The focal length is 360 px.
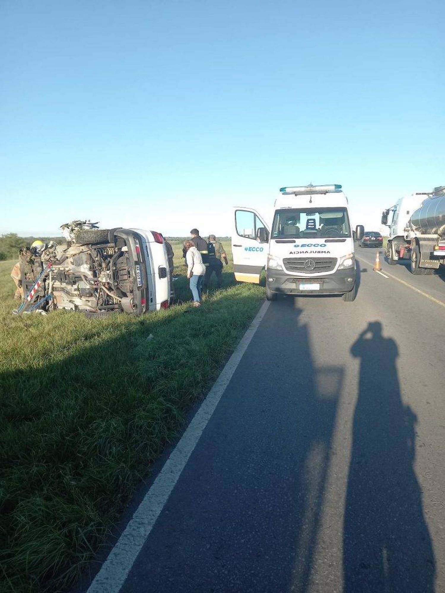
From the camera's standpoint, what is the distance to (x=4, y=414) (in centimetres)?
343

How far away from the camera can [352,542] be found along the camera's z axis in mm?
2094

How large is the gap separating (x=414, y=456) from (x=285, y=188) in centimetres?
804

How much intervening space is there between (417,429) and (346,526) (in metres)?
1.47

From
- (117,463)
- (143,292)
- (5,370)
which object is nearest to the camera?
(117,463)

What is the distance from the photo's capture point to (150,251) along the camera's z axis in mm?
7730

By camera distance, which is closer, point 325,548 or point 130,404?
point 325,548

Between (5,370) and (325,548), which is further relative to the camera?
(5,370)

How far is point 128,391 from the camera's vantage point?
12.3ft

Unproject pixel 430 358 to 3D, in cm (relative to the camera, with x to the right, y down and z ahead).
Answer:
(290, 87, 500)

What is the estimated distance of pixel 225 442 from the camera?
3.11 meters

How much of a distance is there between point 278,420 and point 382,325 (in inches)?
165

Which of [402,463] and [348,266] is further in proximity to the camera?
[348,266]

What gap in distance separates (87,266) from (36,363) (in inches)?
130

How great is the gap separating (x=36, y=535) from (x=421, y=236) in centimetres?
1537

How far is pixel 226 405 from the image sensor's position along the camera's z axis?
12.3 ft

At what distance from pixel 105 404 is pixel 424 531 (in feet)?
9.19

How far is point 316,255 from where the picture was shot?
8273mm

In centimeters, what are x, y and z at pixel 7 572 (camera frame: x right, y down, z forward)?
(-113, 145, 189)

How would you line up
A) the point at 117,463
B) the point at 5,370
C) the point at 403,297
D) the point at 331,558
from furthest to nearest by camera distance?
the point at 403,297 → the point at 5,370 → the point at 117,463 → the point at 331,558

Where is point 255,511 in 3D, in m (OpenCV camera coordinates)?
(0.22, 1.40, 2.33)

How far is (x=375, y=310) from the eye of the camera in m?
8.06

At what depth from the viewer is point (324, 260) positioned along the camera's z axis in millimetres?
8281
